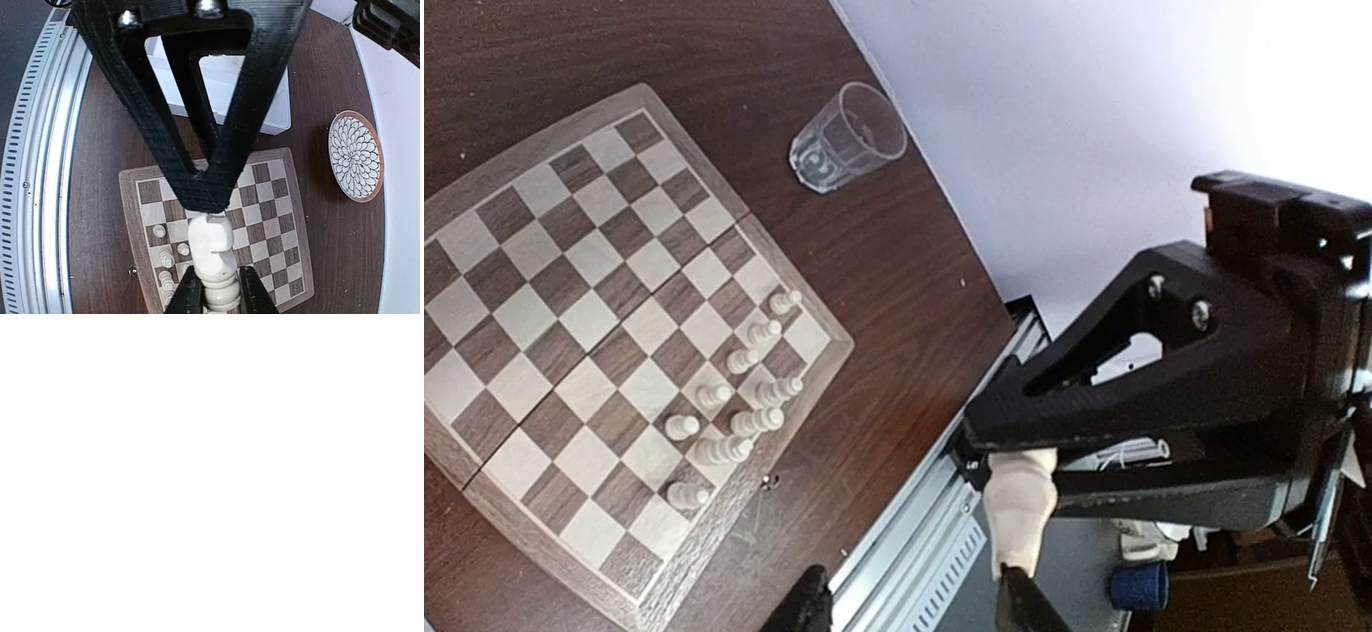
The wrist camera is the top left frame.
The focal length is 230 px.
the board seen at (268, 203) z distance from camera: 362 mm
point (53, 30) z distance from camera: 333 mm
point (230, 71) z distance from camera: 418 mm
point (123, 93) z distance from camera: 64 mm
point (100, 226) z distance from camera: 307 mm
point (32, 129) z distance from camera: 298 mm
